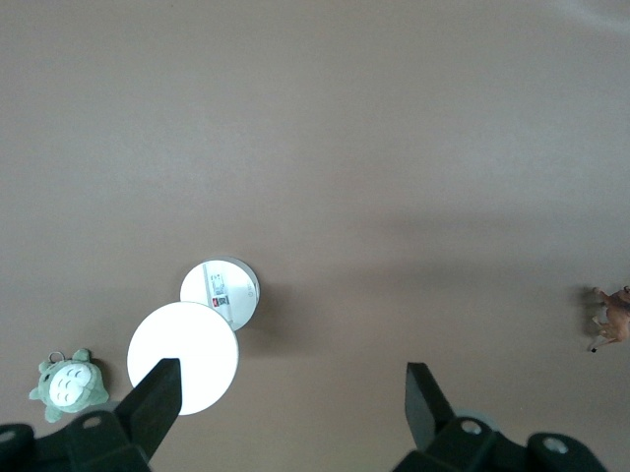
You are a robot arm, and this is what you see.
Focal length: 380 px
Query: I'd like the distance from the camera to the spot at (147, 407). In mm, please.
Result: Roughly 121 millimeters.
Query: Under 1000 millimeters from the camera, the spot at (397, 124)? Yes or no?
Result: Yes.
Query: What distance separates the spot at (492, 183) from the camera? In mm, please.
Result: Roughly 605 millimeters.
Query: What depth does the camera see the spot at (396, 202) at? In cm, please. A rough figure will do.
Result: Roughly 61 centimeters.
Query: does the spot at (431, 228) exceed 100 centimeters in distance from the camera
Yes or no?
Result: No.
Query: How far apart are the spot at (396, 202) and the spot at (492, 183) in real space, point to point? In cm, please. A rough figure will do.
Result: Roughly 16 centimeters.
